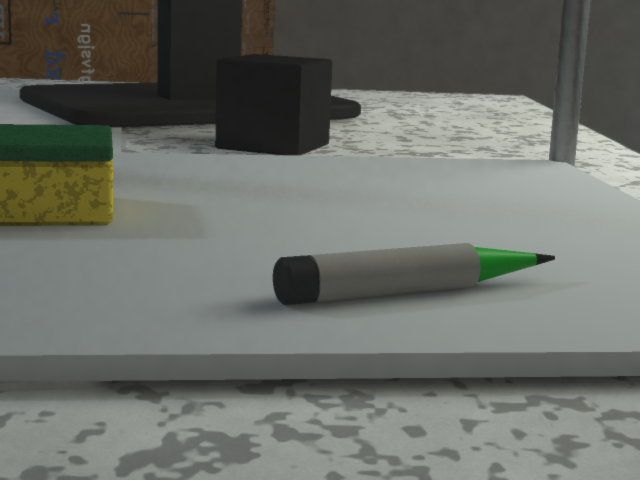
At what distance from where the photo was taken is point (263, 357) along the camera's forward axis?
0.291 metres

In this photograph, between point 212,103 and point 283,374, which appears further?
point 212,103

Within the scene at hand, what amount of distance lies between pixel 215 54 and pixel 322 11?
3.714 m

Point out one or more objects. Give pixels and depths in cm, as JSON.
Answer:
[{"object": "monitor", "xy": [178, 75], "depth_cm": 78.8}, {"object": "marker", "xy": [393, 271], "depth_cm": 33.9}]

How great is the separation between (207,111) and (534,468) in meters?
0.530

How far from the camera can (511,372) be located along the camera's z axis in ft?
0.986

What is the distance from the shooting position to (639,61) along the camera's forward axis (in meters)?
3.777

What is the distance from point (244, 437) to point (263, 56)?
1.482 feet

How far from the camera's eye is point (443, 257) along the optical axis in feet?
1.139

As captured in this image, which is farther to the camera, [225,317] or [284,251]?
[284,251]

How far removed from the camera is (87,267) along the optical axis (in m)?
0.365

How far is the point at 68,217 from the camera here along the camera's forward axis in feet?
1.371

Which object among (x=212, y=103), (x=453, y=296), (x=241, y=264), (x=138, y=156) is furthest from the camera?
(x=212, y=103)

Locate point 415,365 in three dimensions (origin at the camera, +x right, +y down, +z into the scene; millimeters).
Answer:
(25, 34, 296)

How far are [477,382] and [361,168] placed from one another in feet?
0.902

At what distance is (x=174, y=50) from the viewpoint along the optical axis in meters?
0.783

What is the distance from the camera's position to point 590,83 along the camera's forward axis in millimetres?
3884

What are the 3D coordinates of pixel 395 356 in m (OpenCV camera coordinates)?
(0.020, 0.031, 0.295)
